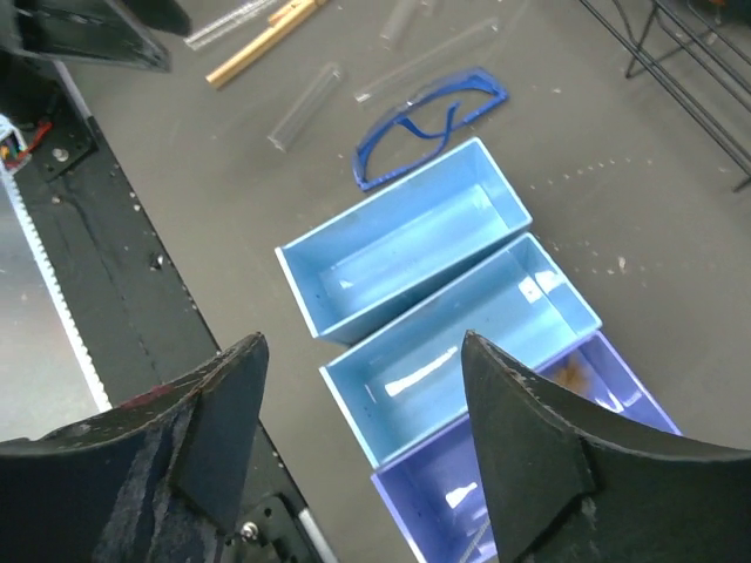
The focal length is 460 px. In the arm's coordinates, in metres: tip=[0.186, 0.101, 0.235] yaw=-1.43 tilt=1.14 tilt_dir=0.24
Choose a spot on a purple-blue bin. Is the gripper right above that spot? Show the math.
Purple-blue bin: pixel (428, 487)
Spot straight below the gripper: (428, 380)
Offset right in the picture ~ -0.002 m
Offset up in the picture ~ -0.078 m
Picture right, in the arm's axes = (cos(yaw), sin(yaw)) = (cos(-1.43), sin(-1.43)) = (0.140, -0.990)
Picture up, in the arm's axes = (-sin(yaw), cos(yaw)) = (0.990, 0.140)
Move = offset right * picture right + offset up * picture up = -0.002 * (0.140, -0.990) + (-0.078) * (0.990, 0.140) = (-0.077, -0.009) m
Target = tip + move = (0.186, 0.101) + (-0.077, -0.009) = (0.109, 0.092) m
Distance to move = sqrt((-0.077)**2 + (-0.009)**2) = 0.078 m
Lined up (within 0.02 m)? 0.078 >= 0.02, so no
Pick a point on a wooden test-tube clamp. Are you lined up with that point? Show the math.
Wooden test-tube clamp: pixel (270, 38)
Spot straight below the gripper: (428, 380)
Offset right in the picture ~ -0.152 m
Offset up in the picture ~ 0.348 m
Picture right, in the arm's axes = (cos(yaw), sin(yaw)) = (cos(-1.43), sin(-1.43)) = (0.140, -0.990)
Picture up, in the arm's axes = (-sin(yaw), cos(yaw)) = (0.990, 0.140)
Move = offset right * picture right + offset up * picture up = -0.152 * (0.140, -0.990) + 0.348 * (0.990, 0.140) = (0.323, 0.199) m
Target = tip + move = (0.186, 0.101) + (0.323, 0.199) = (0.509, 0.300) m
Distance to move = sqrt(0.323**2 + 0.199**2) = 0.379 m
Lined up (within 0.02 m)? 0.379 >= 0.02, so no
